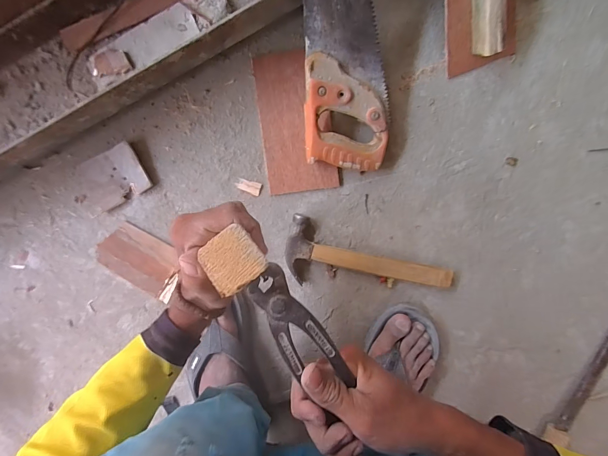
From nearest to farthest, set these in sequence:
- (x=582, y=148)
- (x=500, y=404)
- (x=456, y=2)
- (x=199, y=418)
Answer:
(x=199, y=418), (x=456, y=2), (x=582, y=148), (x=500, y=404)

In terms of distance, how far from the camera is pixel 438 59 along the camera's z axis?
1.436 feet

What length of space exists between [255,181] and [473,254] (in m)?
0.345

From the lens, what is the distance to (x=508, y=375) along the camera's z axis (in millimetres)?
491

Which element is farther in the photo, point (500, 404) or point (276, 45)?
point (500, 404)

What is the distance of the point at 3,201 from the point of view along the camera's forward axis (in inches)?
18.76

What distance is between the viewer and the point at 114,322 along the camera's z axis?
50.7cm

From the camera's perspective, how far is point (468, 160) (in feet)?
1.492

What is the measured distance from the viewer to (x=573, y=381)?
1.586 ft

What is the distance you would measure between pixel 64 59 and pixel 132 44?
10.1 cm

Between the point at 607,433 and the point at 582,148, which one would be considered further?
the point at 607,433

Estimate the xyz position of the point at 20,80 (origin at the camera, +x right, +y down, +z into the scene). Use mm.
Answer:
(-378, -196, 417)

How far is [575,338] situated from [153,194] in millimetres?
679

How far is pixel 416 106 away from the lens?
0.449 meters

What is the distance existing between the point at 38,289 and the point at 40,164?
194 millimetres

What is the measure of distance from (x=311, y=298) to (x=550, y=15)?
51.7 cm

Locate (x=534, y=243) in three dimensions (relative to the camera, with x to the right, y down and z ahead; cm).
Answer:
(34.2, 2.3, 46.4)

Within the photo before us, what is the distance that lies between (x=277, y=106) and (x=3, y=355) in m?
0.596

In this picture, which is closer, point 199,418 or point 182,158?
point 199,418

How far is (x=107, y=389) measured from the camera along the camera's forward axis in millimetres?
270

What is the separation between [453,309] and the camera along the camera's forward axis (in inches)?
19.20

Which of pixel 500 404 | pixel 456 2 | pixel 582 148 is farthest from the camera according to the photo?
pixel 500 404

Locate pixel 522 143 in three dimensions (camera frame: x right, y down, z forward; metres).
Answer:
(0.313, -0.121, 0.447)
